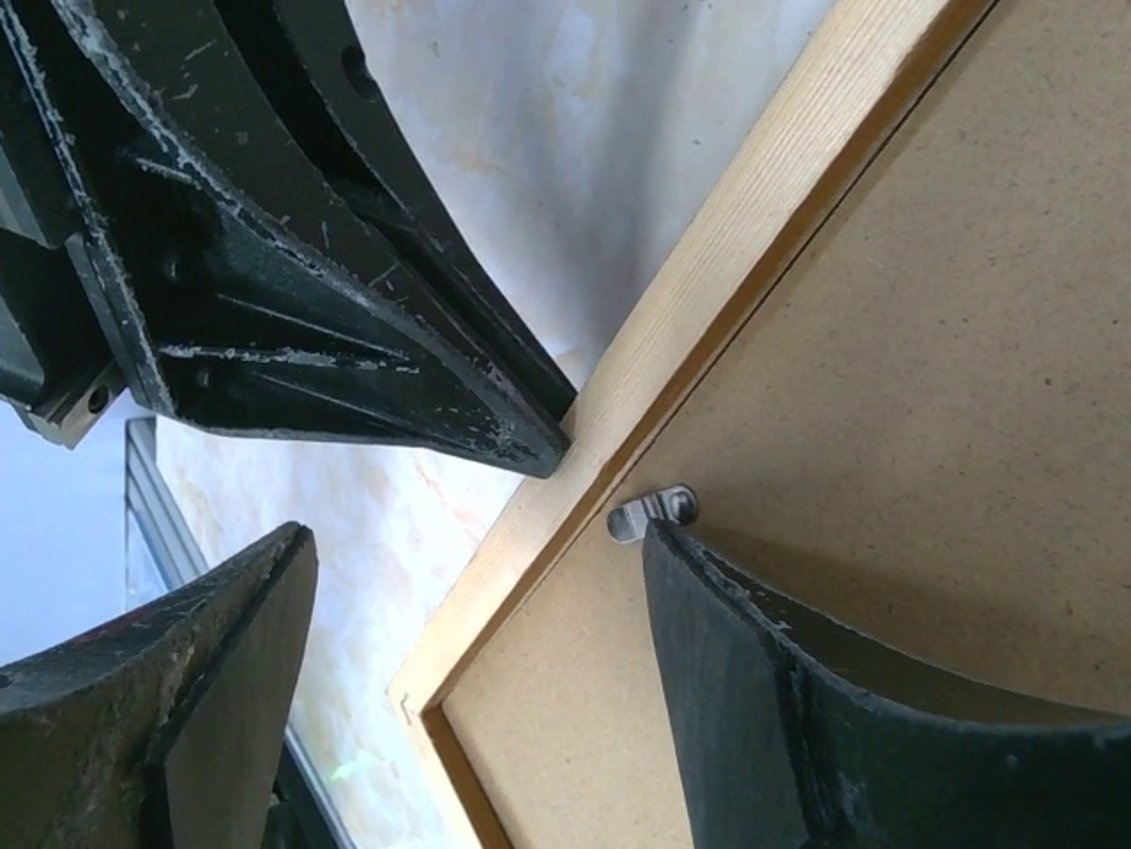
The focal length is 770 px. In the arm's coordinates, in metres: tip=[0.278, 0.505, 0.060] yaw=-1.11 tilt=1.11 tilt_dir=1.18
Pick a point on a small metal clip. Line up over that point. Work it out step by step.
Small metal clip: pixel (668, 504)
Where the gripper would land: (590, 513)
Offset right in the picture: about 0.023 m
Offset up in the picture: about 0.006 m
Picture right, in the arm's axes = (cos(yaw), sin(yaw)) = (cos(-1.11), sin(-1.11)) = (0.445, -0.896)
Picture up, in the arm's axes = (-sin(yaw), cos(yaw)) = (0.896, 0.445)
Move = offset right * picture right + offset up * picture up = 0.023 * (0.445, -0.896) + 0.006 * (0.896, 0.445) = (0.016, -0.018) m
Target = tip + move = (0.278, 0.505) + (0.016, -0.018) = (0.294, 0.487) m
Distance to move = sqrt(0.016^2 + (-0.018)^2) = 0.024 m
Lined up before moving (within 0.02 m)? 0.024 >= 0.02, so no
